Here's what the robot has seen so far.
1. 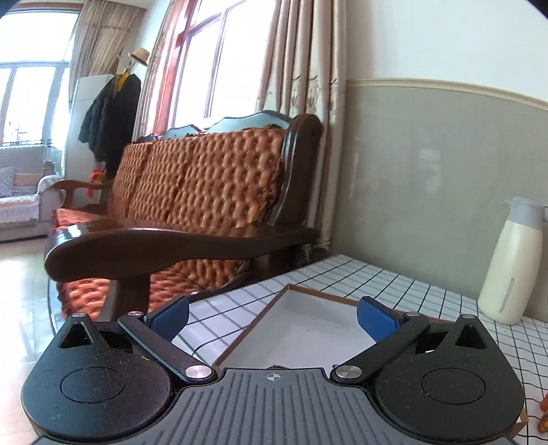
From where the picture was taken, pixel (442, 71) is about 50.1 cm away.
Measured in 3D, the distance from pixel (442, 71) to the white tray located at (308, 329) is 76.6 cm.
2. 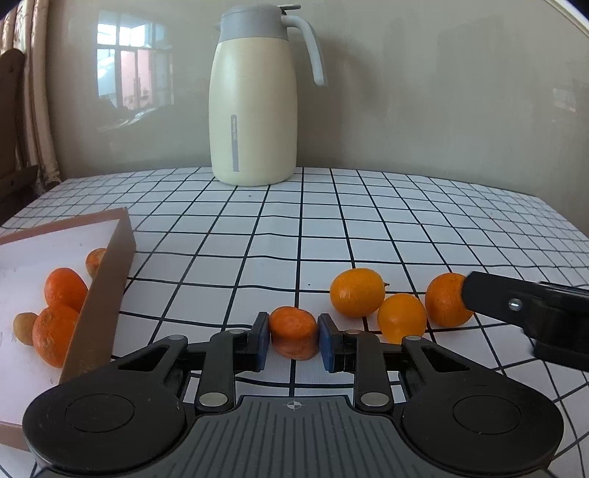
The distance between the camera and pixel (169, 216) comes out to 30.4 cm.
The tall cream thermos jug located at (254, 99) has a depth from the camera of 31.3 cm.
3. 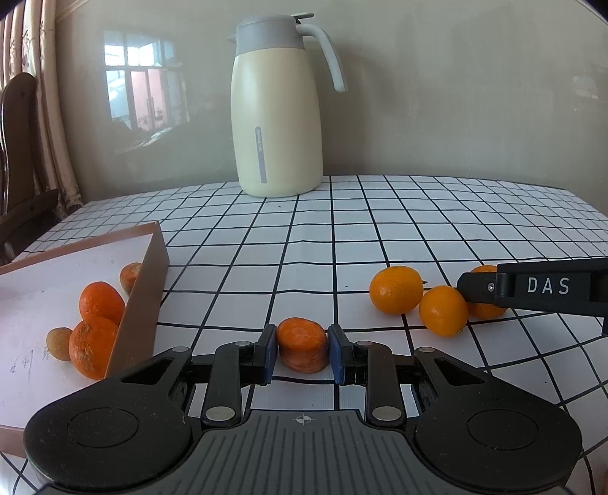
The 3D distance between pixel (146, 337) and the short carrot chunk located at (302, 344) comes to 10.8 cm.
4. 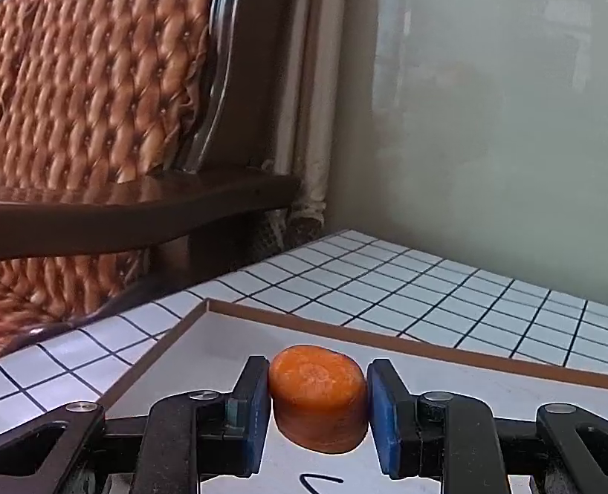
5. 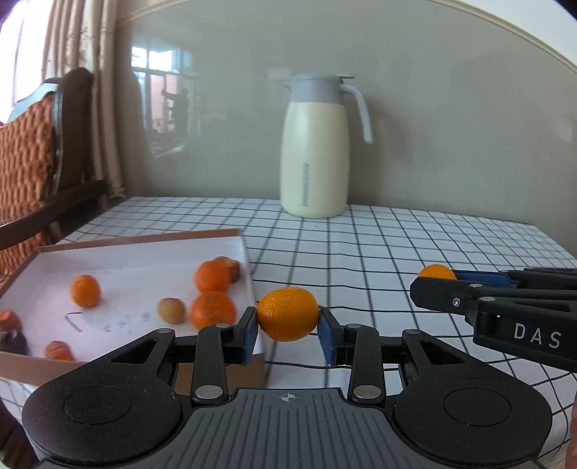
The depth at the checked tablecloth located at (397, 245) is 40.9 cm.
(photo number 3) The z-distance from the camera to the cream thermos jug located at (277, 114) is 33.5 cm.
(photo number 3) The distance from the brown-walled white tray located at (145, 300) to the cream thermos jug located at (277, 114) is 28.3 cm.
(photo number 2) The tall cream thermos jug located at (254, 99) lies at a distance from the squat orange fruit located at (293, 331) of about 30.3 cm.
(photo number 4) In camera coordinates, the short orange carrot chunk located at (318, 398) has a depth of 13.1 cm.
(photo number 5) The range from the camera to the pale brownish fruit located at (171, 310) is 23.1 cm.
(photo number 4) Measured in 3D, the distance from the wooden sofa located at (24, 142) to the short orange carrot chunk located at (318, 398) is 86.6 cm.
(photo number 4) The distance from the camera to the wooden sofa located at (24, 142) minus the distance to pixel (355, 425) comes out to 69.6 cm.
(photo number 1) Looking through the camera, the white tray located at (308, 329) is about 34.8 cm away.
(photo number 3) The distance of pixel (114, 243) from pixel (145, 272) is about 8.8 cm.
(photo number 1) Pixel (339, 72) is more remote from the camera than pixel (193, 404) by 60.7 cm.
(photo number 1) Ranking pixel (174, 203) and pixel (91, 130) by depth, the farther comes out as pixel (91, 130).
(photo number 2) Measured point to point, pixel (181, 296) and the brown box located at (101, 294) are 6.3 cm apart.
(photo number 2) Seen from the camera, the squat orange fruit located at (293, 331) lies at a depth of 13.3 cm.
